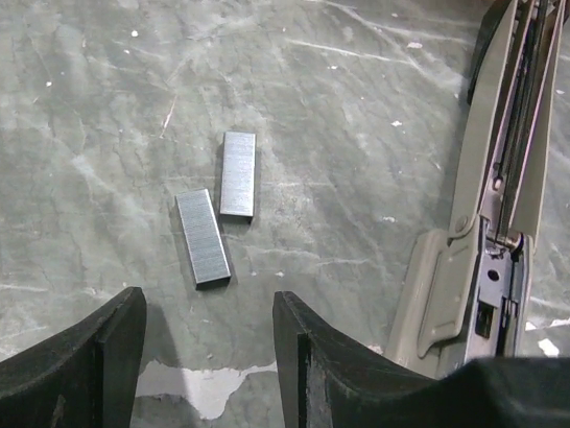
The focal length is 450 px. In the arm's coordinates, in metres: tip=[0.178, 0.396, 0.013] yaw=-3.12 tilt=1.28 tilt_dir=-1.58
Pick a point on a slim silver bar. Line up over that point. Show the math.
Slim silver bar: at (207, 253)
Spot straight below the gripper: (207, 308)
Offset right in the picture ≈ -0.002 m
Offset up in the picture ≈ 0.017 m
Picture right, in the arm's axes = (cos(yaw), sin(yaw)) = (cos(-3.12), sin(-3.12)) = (-1.000, -0.022)
Picture up, in the arm's axes = (-sin(yaw), cos(yaw)) = (0.022, -1.000)
Move = offset right × picture right + offset up × picture up = -0.002 × (-1.000, -0.022) + 0.017 × (0.022, -1.000) = (0.002, -0.017) m
Goal = tip + move = (0.178, 0.396) + (0.002, -0.017) = (0.180, 0.379) m
Distance to move = √(0.002² + (-0.017)²) = 0.017 m
Lined up to begin with (within 0.02 m)? 0.017 < 0.02, so yes
